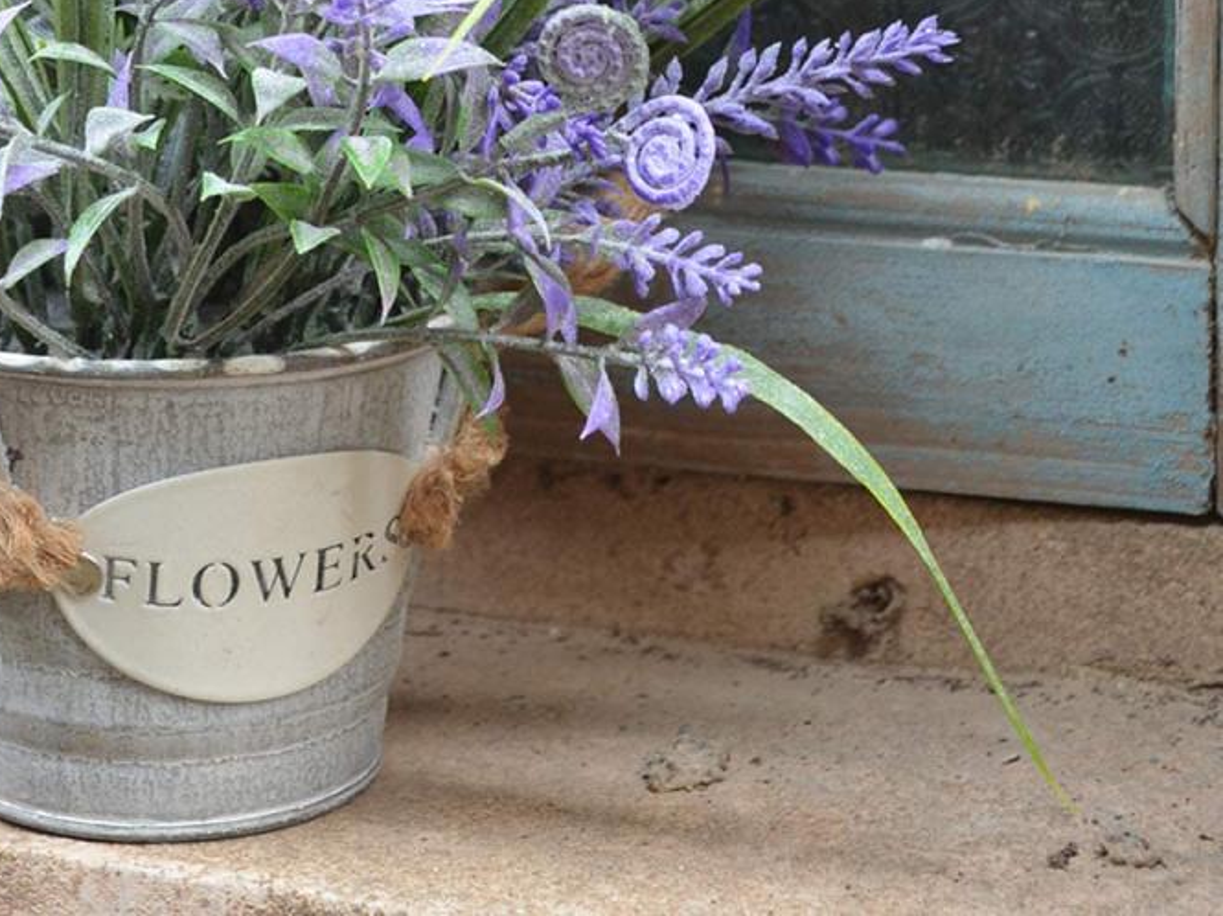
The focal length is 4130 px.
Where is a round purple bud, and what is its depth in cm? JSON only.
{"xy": [594, 57], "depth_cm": 98.9}
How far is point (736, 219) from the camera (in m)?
1.216
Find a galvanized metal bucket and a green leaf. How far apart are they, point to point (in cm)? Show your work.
Galvanized metal bucket: pixel (89, 707), depth ≈ 106.1 cm
Green leaf: pixel (868, 482), depth ≈ 97.5 cm
Difference across the image ≈ 20.1 cm
Depth difference = 106.1 - 97.5 = 8.6 cm
Straight-line distance = sqrt(difference across the image^2 + depth difference^2) = sqrt(20.1^2 + 8.6^2) = 21.9 cm
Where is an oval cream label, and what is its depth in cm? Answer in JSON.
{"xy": [247, 572], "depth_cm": 105.2}
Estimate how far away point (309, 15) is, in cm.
103.1
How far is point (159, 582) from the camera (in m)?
1.047
